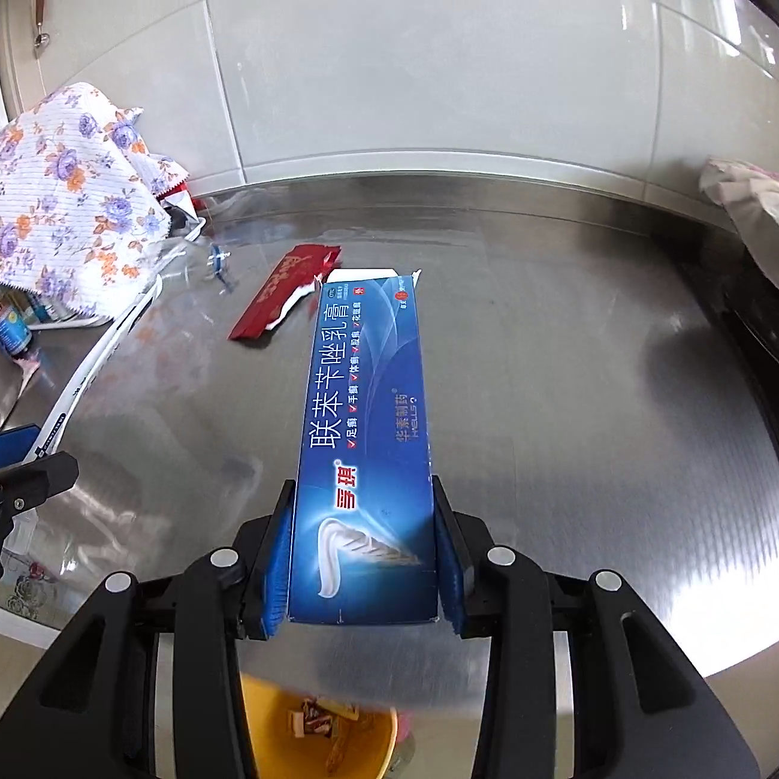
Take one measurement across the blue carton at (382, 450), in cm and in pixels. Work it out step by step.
True size ≈ 3.6 cm
Edge pixels: (301, 450), (428, 450)
Size in pixels = 428 - 301 = 127 px
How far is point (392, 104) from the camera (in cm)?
35.2
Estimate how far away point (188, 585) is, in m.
0.06
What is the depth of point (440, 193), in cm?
42.6
